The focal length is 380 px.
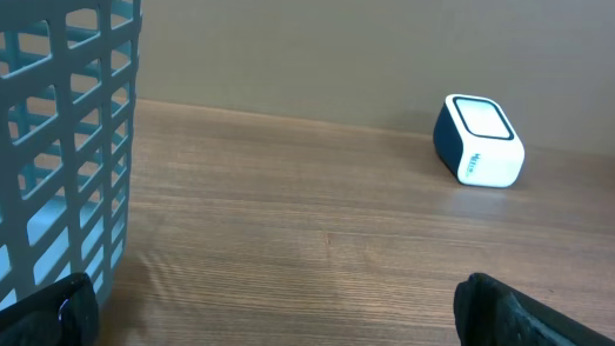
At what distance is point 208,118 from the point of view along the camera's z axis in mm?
562

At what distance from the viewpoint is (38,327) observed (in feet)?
0.23

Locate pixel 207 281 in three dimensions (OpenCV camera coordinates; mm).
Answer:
(-82, 89, 311)

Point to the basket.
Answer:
(22, 122)

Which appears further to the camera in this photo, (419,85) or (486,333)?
(419,85)

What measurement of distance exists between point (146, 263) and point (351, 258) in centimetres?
18.4

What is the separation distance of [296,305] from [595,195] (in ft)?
1.63

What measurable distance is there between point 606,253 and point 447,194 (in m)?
0.18

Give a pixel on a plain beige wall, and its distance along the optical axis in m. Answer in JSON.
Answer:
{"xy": [374, 28], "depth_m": 0.557}

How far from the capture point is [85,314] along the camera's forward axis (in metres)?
0.09

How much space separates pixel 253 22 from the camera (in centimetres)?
53.9

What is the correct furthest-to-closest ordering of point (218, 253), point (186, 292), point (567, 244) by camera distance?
point (567, 244) > point (218, 253) > point (186, 292)

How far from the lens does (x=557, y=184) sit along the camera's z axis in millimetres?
579

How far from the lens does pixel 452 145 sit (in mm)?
537

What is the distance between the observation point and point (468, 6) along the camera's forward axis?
1.806 ft

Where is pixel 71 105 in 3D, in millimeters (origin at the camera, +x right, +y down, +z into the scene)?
(-95, -27, 146)

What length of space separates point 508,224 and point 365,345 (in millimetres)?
269

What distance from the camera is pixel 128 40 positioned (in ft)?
0.62

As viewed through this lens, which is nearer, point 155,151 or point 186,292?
point 186,292
